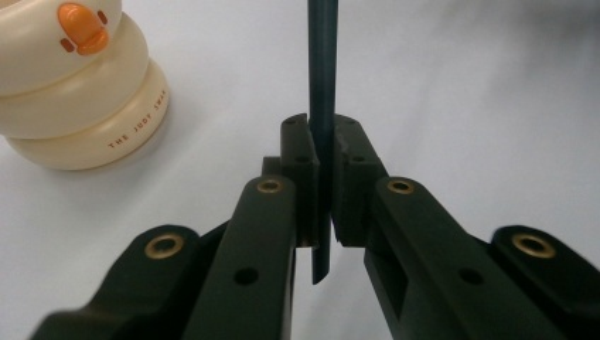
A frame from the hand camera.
If you measured straight from the pen @ x=323, y=106 to the holder @ x=70, y=85 with a ruler, what would you get in mm?
It comes to 137 mm.

I want to know how far the holder @ x=70, y=85 is from the camera. Answer in mm.
153 mm, roughly.

what is distance of the pen @ x=323, y=106 to the camera
Answer in mm.
Its depth is about 96 mm.

quick q: point x=406, y=320 farther from cam than point x=358, y=46? True or false?
False

Which one's further back, point x=92, y=63 or point x=119, y=190?
Point x=119, y=190 is farther.

Check which of point x=333, y=173 and point x=545, y=186 is farther from the camera.
My answer is point x=545, y=186.

